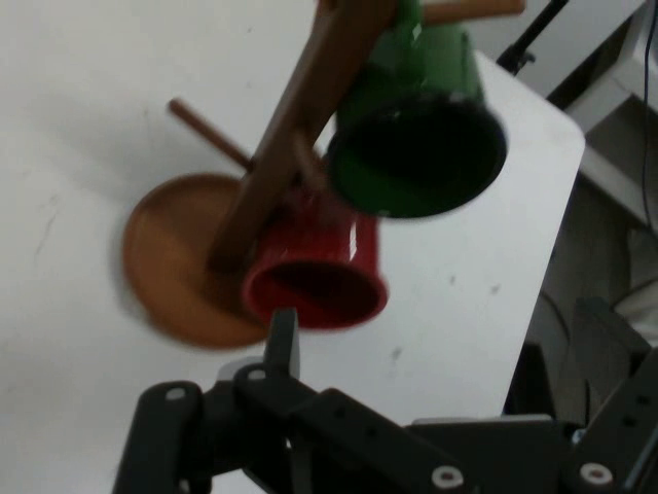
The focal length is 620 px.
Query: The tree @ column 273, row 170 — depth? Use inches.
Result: 14 in
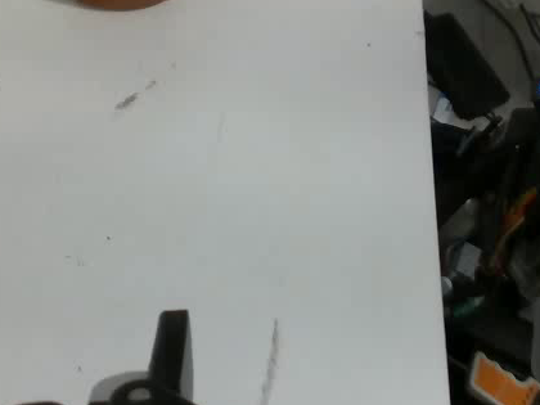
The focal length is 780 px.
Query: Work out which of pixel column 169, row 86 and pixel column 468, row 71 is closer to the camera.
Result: Pixel column 169, row 86
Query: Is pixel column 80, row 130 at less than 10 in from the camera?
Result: Nope
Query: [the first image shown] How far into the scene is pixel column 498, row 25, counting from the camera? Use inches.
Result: 46 in
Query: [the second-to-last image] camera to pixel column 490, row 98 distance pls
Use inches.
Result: 28 in
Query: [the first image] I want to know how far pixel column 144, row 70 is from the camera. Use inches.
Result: 21 in
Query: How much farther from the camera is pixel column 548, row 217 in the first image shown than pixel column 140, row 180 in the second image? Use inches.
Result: 5 in
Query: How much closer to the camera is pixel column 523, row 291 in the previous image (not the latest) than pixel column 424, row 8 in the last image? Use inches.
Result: 31 in
